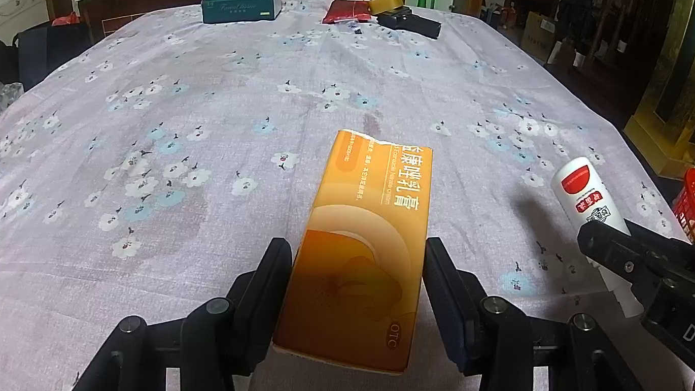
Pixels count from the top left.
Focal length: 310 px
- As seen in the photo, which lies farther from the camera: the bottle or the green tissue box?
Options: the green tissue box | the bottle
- the green tissue box
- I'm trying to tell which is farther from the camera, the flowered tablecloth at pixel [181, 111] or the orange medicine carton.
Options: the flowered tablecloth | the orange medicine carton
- the flowered tablecloth
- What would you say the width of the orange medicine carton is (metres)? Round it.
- 0.05 meters
